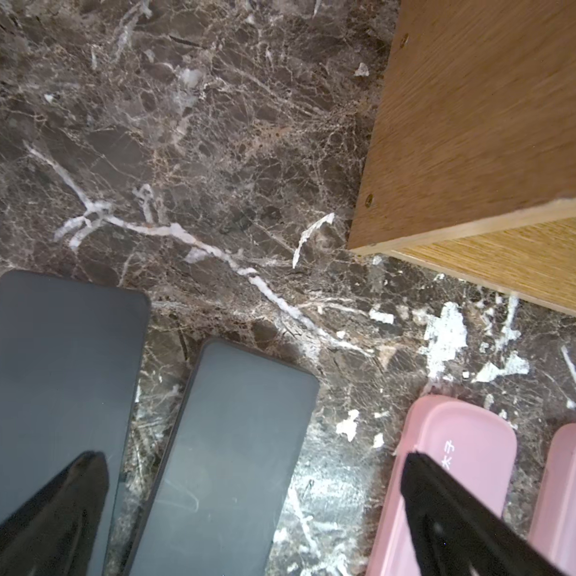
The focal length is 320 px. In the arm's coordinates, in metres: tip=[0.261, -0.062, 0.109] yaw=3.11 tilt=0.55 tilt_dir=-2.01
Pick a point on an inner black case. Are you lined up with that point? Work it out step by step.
Inner black case: at (232, 439)
Spot straight below the gripper: (220, 396)
Offset right in the picture ≈ 0.006 m
Offset up in the picture ≈ -0.022 m
Picture right, in the arm's axes = (cos(yaw), sin(yaw)) = (cos(3.11), sin(3.11)) = (-1.000, 0.032)
Picture up, in the arm's axes = (-sin(yaw), cos(yaw)) = (-0.032, -1.000)
Move = offset right · picture right + offset up · picture up = 0.006 · (-1.000, 0.032) + (-0.022) · (-0.032, -1.000) = (-0.005, 0.022) m
New position = tip + move = (0.261, -0.062) + (-0.005, 0.022) = (0.256, -0.040) m
Length of the move = √((-0.005)² + 0.022²) = 0.023 m
Lined up (within 0.02 m)? 0.023 ≥ 0.02, so no
